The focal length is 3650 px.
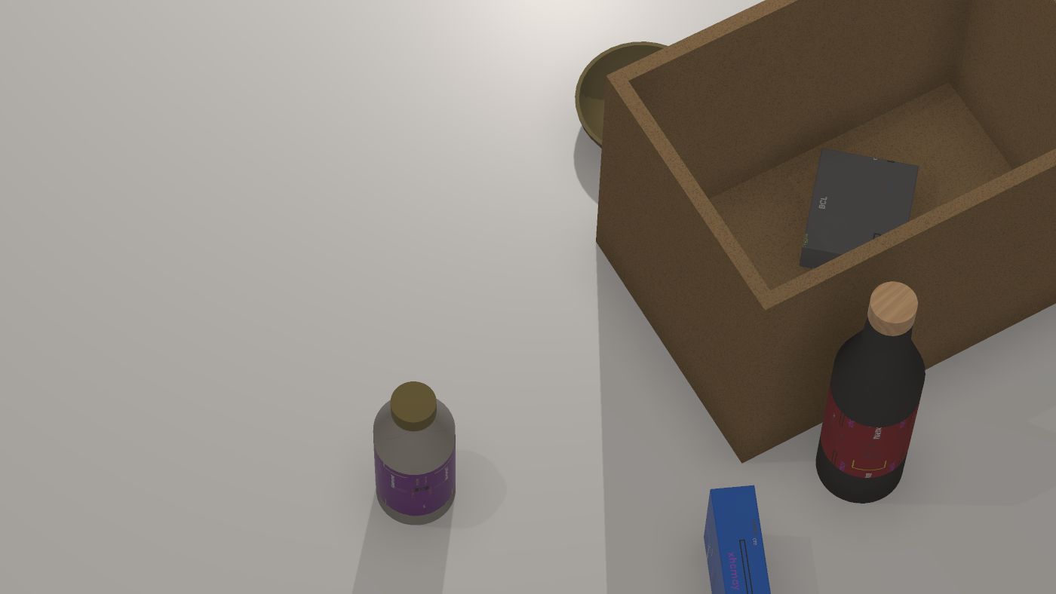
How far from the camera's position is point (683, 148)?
8.223 ft

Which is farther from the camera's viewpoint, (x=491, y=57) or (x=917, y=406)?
(x=491, y=57)

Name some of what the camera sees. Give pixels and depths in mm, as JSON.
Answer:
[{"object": "bottle", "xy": [415, 455], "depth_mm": 2387}]

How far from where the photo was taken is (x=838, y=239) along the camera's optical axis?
254.6cm

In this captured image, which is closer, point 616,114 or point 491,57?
point 616,114

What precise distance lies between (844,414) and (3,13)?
711 millimetres

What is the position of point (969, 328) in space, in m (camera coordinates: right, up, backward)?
(0.304, -0.022, -2.513)

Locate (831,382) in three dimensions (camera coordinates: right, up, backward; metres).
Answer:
(0.199, -0.056, -2.390)

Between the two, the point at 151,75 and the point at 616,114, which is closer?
the point at 616,114

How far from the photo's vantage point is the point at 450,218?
2.586 meters

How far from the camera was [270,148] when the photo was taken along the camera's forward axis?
2612 millimetres

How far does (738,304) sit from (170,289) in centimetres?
43.9

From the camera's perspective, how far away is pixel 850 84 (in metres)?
2.562

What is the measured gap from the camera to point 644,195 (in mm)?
2427

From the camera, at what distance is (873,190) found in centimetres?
256.6

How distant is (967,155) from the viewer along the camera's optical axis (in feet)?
8.577

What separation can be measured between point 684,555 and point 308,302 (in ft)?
1.059

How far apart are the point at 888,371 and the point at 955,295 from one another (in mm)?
134
